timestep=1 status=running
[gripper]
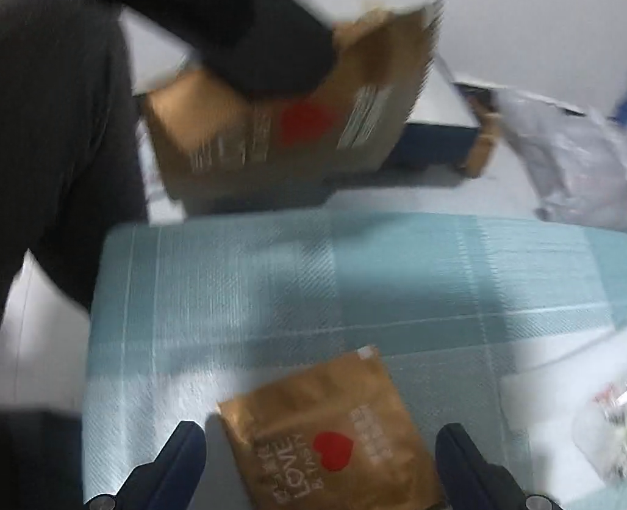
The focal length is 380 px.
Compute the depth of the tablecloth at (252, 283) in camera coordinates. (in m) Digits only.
0.143

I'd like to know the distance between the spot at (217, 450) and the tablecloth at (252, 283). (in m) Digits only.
0.063

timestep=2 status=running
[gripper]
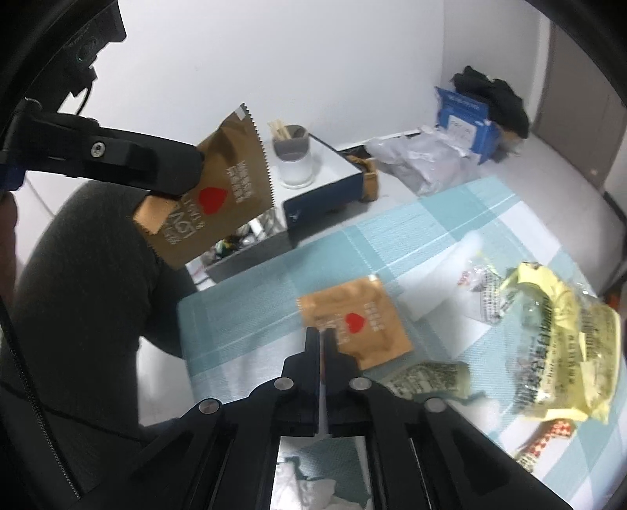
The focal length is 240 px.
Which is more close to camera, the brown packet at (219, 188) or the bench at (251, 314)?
brown packet

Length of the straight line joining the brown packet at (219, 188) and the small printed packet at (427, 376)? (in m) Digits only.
0.146

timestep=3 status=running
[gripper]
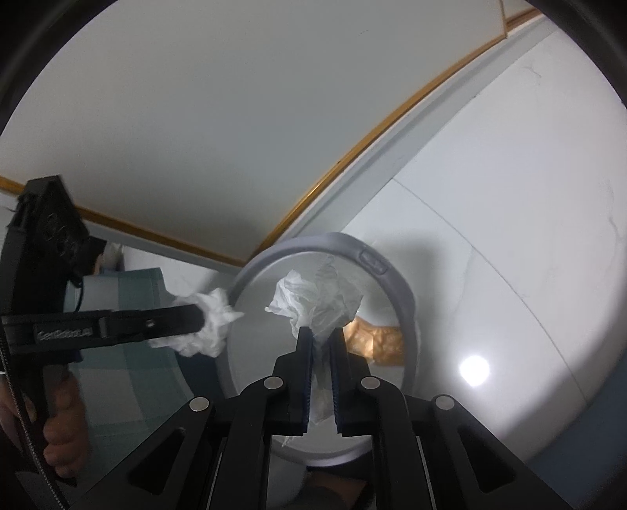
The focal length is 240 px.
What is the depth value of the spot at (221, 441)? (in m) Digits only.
0.060

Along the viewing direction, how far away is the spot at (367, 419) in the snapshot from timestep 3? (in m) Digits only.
0.063

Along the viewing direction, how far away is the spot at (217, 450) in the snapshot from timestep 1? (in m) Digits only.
0.112

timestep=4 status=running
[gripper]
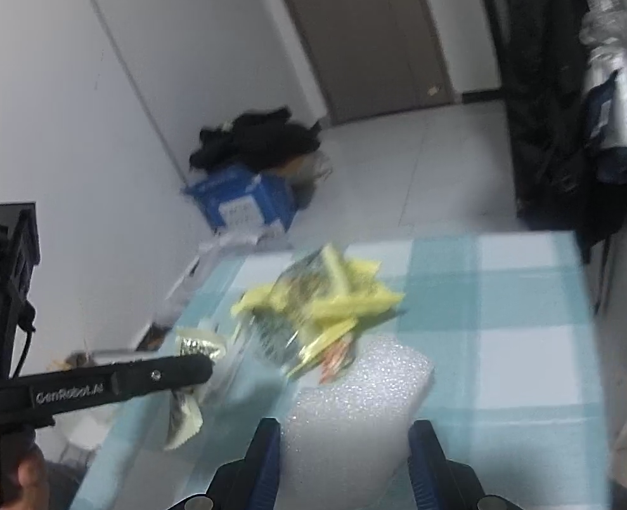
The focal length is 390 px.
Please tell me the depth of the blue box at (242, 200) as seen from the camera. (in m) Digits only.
1.453

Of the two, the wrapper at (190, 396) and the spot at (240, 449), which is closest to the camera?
wrapper at (190, 396)

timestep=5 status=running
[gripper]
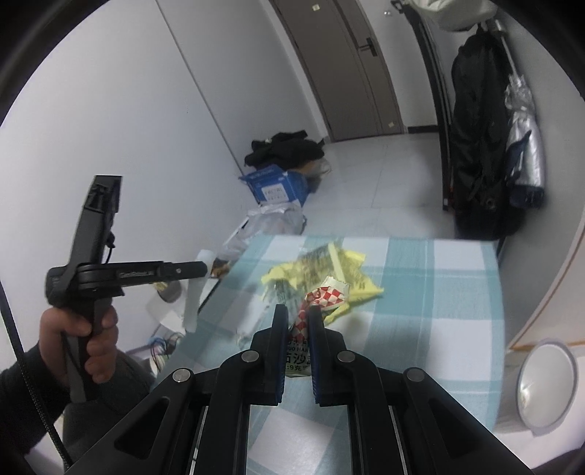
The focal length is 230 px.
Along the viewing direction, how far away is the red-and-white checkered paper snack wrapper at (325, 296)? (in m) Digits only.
0.130

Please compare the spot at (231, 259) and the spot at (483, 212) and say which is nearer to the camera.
spot at (483, 212)

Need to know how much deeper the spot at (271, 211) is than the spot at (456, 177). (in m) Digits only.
0.908

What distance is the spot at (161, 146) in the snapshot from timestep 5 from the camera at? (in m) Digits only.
0.849

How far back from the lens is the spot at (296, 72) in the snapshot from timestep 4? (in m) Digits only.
2.414

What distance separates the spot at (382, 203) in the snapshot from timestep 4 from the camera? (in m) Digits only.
1.438

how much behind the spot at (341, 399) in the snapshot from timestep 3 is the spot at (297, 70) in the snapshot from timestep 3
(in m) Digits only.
0.099

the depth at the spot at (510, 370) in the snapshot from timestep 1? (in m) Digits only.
0.130

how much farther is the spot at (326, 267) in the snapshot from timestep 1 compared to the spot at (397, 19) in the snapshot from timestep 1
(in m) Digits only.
0.092

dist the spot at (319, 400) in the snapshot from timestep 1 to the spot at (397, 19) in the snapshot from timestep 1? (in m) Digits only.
0.112

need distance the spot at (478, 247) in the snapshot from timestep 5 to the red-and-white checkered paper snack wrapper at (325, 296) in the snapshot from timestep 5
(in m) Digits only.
0.267

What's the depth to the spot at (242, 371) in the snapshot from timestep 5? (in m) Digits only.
0.070

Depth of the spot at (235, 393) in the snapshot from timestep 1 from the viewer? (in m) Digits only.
0.122

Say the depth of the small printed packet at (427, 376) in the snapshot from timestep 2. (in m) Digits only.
0.125

